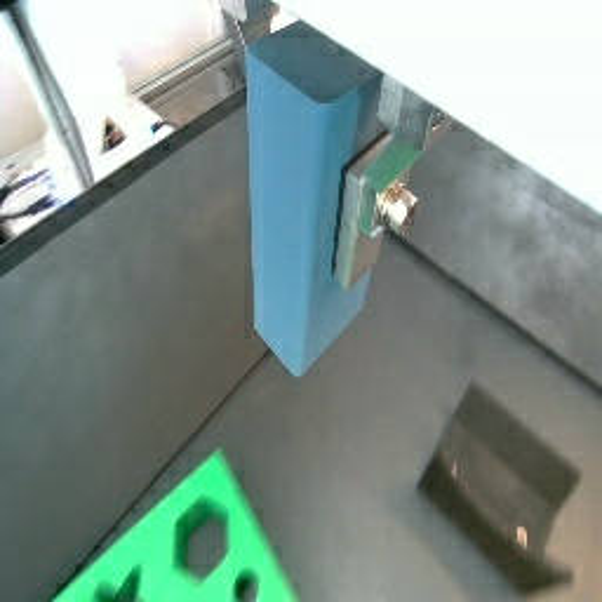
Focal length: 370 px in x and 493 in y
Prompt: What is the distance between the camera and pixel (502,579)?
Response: About 35.3 cm

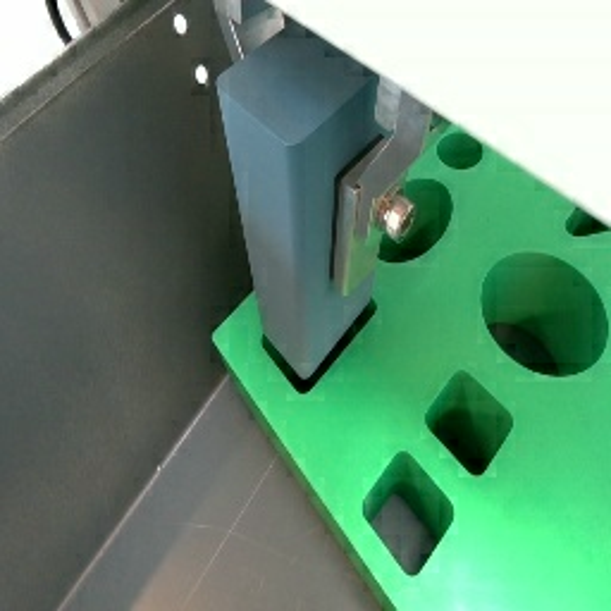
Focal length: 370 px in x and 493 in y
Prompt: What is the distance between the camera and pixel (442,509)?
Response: About 15.3 cm

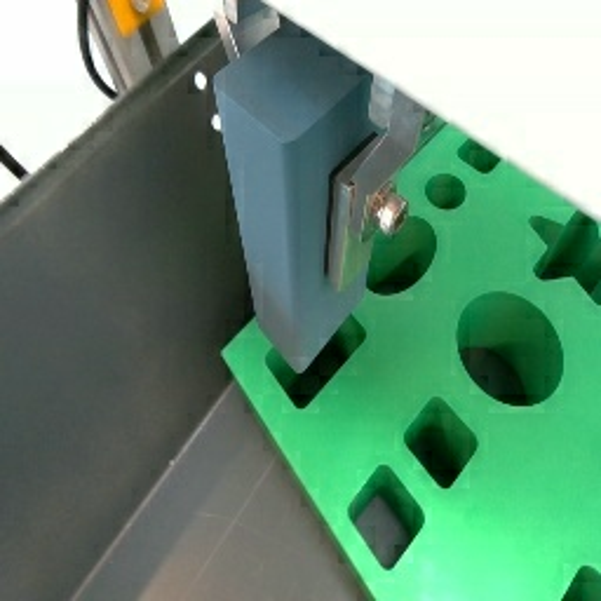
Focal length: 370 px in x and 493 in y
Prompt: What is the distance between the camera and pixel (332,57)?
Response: About 10.7 cm

